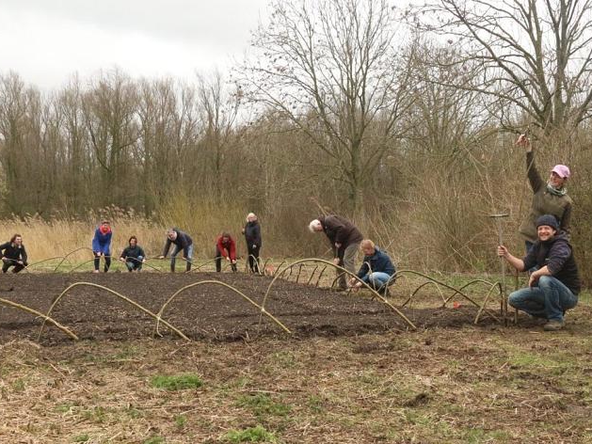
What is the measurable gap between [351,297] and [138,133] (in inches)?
864

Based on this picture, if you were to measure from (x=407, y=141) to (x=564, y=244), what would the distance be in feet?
42.1

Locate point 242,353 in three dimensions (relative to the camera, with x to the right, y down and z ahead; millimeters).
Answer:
(-380, 931, 4390)

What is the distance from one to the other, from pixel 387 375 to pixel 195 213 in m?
14.1

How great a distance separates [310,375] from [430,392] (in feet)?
2.47

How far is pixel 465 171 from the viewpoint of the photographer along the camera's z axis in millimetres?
11999

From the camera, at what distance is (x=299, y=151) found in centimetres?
1838

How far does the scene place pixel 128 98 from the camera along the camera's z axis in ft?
90.2

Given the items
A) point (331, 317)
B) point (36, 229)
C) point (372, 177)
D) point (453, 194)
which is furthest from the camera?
point (372, 177)

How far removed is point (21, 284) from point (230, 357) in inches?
222

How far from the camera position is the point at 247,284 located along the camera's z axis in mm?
8938

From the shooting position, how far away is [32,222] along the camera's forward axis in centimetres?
1711

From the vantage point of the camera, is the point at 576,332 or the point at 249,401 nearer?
the point at 249,401

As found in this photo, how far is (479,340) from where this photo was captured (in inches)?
191

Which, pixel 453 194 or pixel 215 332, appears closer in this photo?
pixel 215 332

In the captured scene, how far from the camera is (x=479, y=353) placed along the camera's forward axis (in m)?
4.36

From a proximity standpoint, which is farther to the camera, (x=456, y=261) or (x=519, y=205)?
(x=456, y=261)

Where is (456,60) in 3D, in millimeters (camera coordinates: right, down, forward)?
(3060, -3070, 11825)

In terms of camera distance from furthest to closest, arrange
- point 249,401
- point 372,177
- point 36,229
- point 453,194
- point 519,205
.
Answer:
point 372,177, point 36,229, point 453,194, point 519,205, point 249,401

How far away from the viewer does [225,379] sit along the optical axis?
3.68m

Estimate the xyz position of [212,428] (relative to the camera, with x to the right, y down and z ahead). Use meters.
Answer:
(-0.38, 0.95, 2.84)

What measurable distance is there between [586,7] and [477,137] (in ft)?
10.1

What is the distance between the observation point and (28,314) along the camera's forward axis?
594cm
